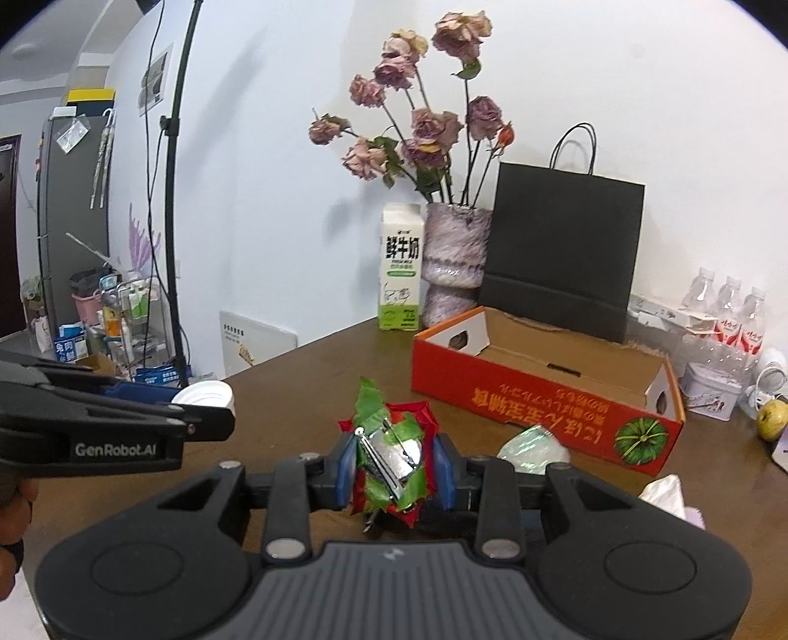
> If you cut the photo in half but wanted to keep the red cardboard box located at (608, 400), which half would you keep, left or right?
1) left
2) right
2
> Which way should the camera turn, right or left, for the red cardboard box located at (608, 400) to still be visible after whatever is at the centre of the current view has left the frame?
1) right
2) left
1
